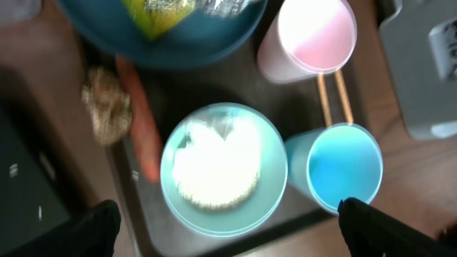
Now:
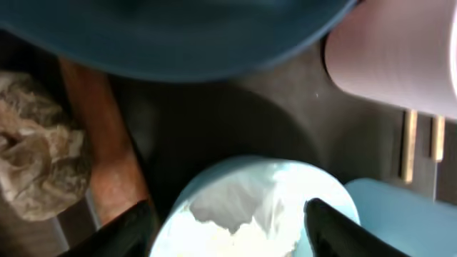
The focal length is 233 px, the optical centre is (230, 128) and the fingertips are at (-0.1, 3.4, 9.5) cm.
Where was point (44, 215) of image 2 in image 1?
[112, 136]
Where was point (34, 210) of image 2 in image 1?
[107, 134]
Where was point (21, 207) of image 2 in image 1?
[101, 132]
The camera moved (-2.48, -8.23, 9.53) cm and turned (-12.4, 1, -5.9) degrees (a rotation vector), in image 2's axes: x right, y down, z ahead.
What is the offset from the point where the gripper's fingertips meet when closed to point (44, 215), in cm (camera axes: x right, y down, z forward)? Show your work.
Match in image 1: (112, 136)
Lens distortion: small
Without the rotation = (112, 136) rotated by (12.4, -1, 5.9) degrees = (107, 72)
Parallax in y = 72 − 215 = -143 px
Pixels from centre = 72 − 128 = -56 px
Depth = (focal length × move down − pixels from centre × move ahead) ÷ parallax = (233 × (-8.23) − (-56) × 9.53) ÷ (-143) = (-1917.59 − (-533.68)) ÷ (-143) = -1383.91 ÷ (-143) = 9.7 cm
Right of the camera ≈ -7.9 cm
Down from the camera ≈ 3.7 cm
Offset = (right, down, depth) − fingertips = (-7.9, 3.7, 9.7) − (-0.1, 3.4, 9.5) = (-7.8, 0.3, 0.2) cm
Would the fingertips close on that exact spot? no
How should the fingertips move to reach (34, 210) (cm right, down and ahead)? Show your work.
Match in image 1: (107, 134)
Lens distortion: small
Without the rotation = (107, 134) rotated by (12.4, -1, 5.9) degrees = (101, 69)
Parallax in y = 69 − 210 = -141 px
Pixels from centre = 69 − 128 = -59 px
Depth = (focal length × move down − pixels from centre × move ahead) ÷ parallax = (233 × (-8.23) − (-59) × 9.53) ÷ (-141) = (-1917.59 − (-562.27)) ÷ (-141) = -1355.32 ÷ (-141) = 9.6 cm
Right of the camera = (x − centre x) × depth ÷ focal length = (34 − 230) × 9.6 ÷ 233 = -8.1 cm
Down from the camera = (y − centre y) × depth ÷ focal length = (210 − 128) × 9.6 ÷ 233 = 3.4 cm
Offset = (right, down, depth) − fingertips = (-8.1, 3.4, 9.6) − (-0.1, 3.4, 9.5) = (-8.0, 0.0, 0.1) cm
Would the fingertips close on that exact spot? no
